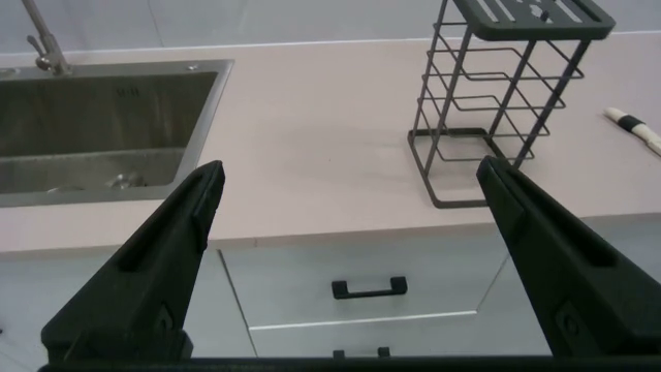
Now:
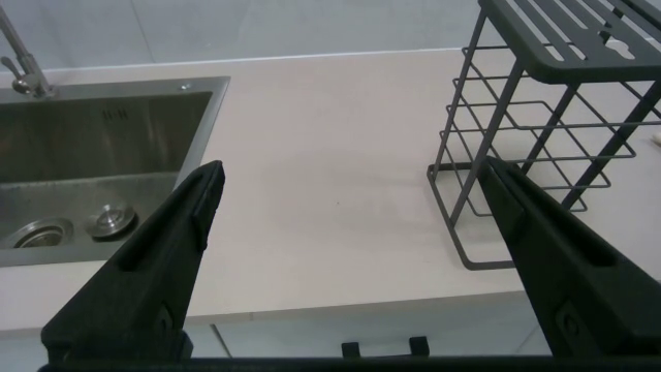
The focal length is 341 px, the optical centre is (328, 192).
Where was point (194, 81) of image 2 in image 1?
[201, 62]
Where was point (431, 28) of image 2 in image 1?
[416, 20]
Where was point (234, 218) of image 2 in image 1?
[241, 170]
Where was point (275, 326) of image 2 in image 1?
[275, 255]
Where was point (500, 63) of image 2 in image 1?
[477, 52]
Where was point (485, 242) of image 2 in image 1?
[454, 189]
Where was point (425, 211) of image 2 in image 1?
[404, 166]
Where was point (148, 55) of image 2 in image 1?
[156, 40]
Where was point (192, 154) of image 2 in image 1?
[201, 121]
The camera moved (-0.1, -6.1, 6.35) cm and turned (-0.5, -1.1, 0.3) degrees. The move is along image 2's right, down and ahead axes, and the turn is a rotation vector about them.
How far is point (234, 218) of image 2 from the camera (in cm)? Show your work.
Same point in image 1: (241, 170)
Lens distortion: small
Without the rotation = (241, 170) rotated by (0.5, 1.1, -0.3) degrees = (248, 168)
Parallax in y = 168 - 218 = -50 px
Pixels from centre = 168 - 192 = -24 px
Depth = (focal length × move down - pixels from centre × move ahead) / parallax = (341 × (-6.1) - (-24) × 6.35) / (-50) = (-2080.1 - (-152.4)) / (-50) = -1927.7 / (-50) = 38.6 cm
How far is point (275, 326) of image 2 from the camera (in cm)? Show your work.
Same point in image 1: (275, 255)
Lens distortion: small
Without the rotation = (275, 255) rotated by (0.5, 1.1, -0.3) degrees = (282, 252)
Parallax in y = 252 - 326 = -74 px
Pixels from centre = 252 - 192 = 60 px
Depth = (focal length × move down - pixels from centre × move ahead) / parallax = (341 × (-6.1) - 60 × 6.35) / (-74) = (-2080.1 - 381) / (-74) = -2461.1 / (-74) = 33.3 cm
